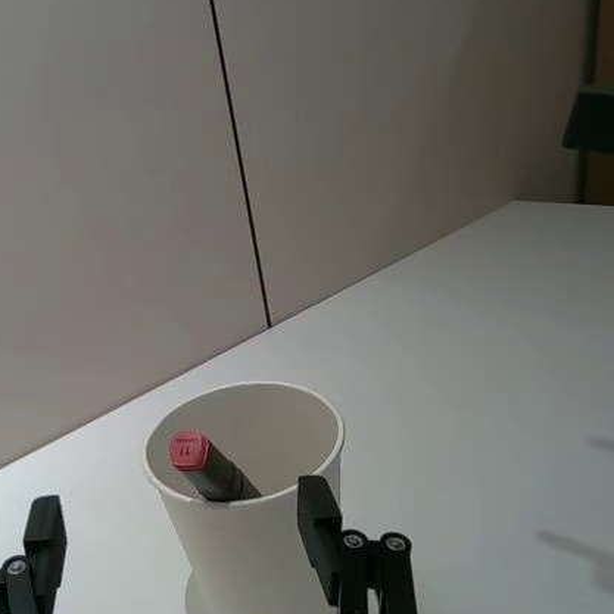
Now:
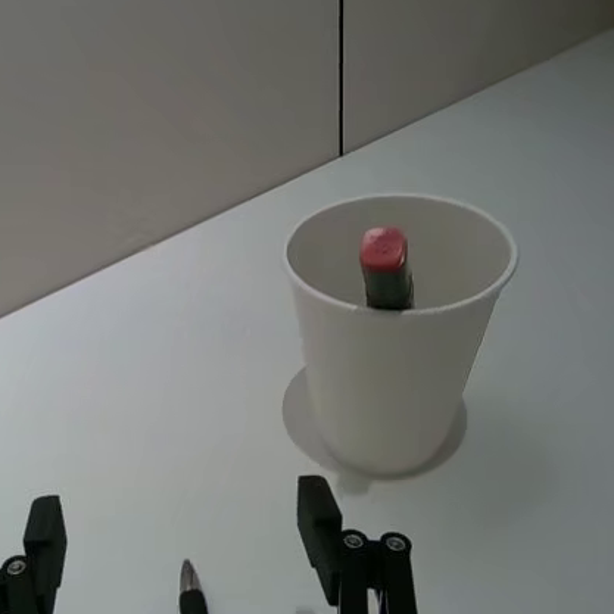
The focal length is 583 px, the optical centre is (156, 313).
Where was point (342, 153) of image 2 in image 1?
[270, 325]
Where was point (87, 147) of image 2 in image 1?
[16, 338]
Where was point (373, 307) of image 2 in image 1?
[205, 499]
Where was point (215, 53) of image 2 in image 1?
[133, 250]
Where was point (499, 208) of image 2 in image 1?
[409, 372]
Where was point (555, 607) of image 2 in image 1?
out of view
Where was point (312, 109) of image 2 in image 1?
[234, 289]
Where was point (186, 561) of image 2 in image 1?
out of view
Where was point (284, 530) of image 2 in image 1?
out of view
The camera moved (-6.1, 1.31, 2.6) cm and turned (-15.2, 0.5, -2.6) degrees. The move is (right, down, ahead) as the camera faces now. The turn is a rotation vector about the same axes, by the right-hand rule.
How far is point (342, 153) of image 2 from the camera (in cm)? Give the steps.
In image 1: (270, 325)
Lens distortion: small
Without the rotation = (270, 325) rotated by (15.2, -0.5, 2.6) degrees = (271, 173)
Parallax in x = 271 - 342 = -71 px
Pixels from centre = 271 - 156 = 115 px
Depth = (focal length * move right - pixels from centre * move ahead) / parallax = (583 * (-6.1) - 115 * 2.6) / (-71) = (-3556.3 - 299) / (-71) = -3855.3 / (-71) = 54.3 cm
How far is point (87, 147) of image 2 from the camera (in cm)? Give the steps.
In image 1: (16, 338)
Lens distortion: small
Without the rotation = (16, 338) rotated by (15.2, -0.5, 2.6) degrees = (9, 174)
Parallax in x = 9 - 87 = -78 px
Pixels from centre = 9 - 156 = -147 px
Depth = (focal length * move right - pixels from centre * move ahead) / parallax = (583 * (-6.1) - (-147) * 2.6) / (-78) = (-3556.3 - (-382.2)) / (-78) = -3174.1 / (-78) = 40.7 cm
